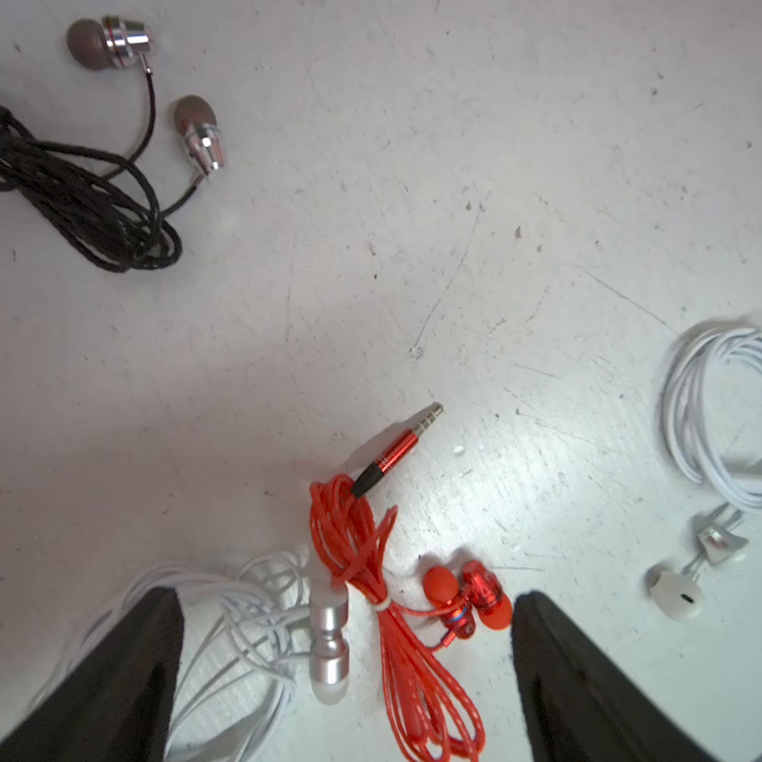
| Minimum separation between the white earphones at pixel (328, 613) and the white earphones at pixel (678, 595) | 4.5 in |
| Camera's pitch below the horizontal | 78 deg |
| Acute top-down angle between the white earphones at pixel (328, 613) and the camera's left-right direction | 90 deg |
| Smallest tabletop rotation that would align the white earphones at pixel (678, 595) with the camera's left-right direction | 40 deg |
